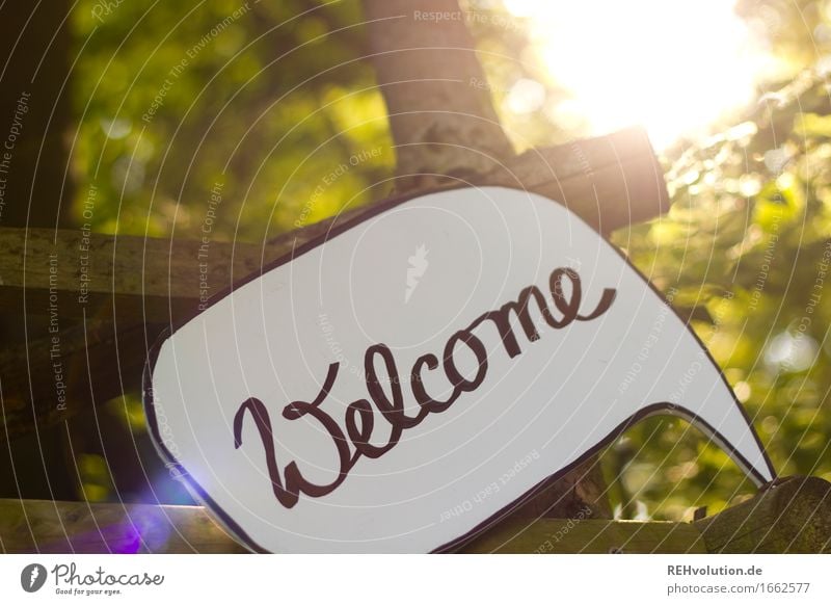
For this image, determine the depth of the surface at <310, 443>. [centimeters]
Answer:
74.9 centimeters
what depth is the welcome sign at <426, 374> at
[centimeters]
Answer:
77.9 centimeters
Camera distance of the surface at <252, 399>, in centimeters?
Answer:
74.7 centimeters
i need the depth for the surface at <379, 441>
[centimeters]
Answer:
76.1 centimeters
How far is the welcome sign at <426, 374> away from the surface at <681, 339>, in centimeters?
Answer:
16.4 centimeters
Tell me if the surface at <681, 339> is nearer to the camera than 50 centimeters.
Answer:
No
